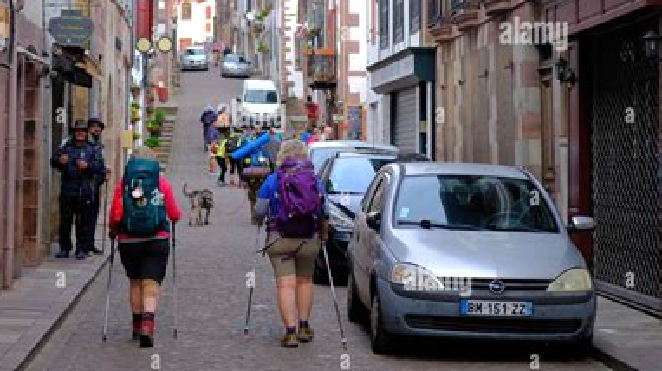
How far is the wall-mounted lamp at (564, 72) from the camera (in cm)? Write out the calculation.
Edge pixels: (561, 56), (568, 85)
Actual size ≈ 35.8 cm
Size in the image = sqrt((568 - 561)^2 + (85 - 56)^2) = 30 px
Focal length ≈ 1470 px
Distance = focal length * actual size / size in the image = 1470 * 35.8 / 30 = 1754.2 cm
